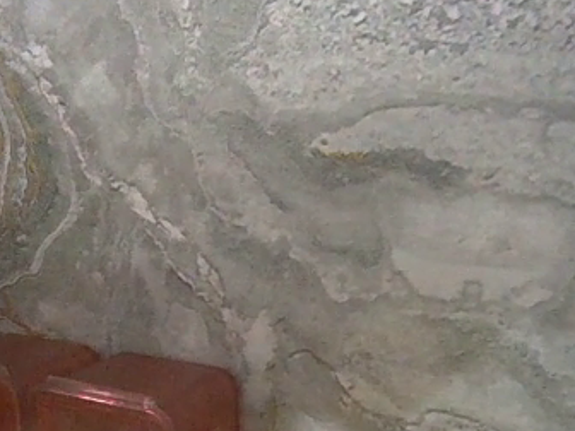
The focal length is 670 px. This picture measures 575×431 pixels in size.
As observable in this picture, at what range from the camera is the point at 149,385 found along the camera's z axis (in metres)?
0.102

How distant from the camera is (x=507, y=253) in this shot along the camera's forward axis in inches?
3.60

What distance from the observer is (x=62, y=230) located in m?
0.122

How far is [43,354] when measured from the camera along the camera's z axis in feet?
0.382

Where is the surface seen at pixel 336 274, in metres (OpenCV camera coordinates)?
(0.007, 0.009, 0.101)

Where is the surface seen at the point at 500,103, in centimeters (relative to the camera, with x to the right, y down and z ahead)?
(2.7, -1.4, 9.0)

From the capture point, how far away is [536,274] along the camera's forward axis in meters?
0.090

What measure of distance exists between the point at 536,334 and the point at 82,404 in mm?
66

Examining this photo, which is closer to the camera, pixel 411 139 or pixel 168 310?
pixel 411 139

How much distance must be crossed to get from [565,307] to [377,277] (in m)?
0.025

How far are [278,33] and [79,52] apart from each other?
3.8 cm

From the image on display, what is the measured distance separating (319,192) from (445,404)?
0.036 meters

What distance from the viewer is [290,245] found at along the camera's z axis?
10.4cm

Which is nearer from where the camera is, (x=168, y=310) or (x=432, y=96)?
(x=432, y=96)

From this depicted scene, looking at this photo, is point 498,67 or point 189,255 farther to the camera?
point 189,255

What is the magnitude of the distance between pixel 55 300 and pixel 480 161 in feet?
0.267

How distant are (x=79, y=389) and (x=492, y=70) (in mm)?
75

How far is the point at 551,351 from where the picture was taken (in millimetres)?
91

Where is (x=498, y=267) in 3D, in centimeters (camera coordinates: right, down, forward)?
(2.8, 0.7, 9.2)

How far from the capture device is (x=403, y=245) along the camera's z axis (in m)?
0.097

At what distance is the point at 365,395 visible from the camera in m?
0.102
